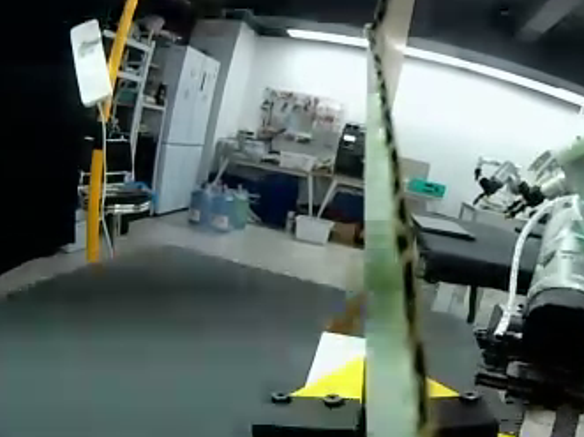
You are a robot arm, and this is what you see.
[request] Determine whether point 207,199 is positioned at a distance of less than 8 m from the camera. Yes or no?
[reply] Yes
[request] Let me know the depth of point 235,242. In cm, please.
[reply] 366.6 cm
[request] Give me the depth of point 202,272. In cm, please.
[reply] 69.0 cm
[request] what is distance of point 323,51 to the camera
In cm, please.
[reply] 484.0 cm
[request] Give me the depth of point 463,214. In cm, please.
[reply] 412.6 cm
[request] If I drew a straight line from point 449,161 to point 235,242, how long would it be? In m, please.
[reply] 2.877 m
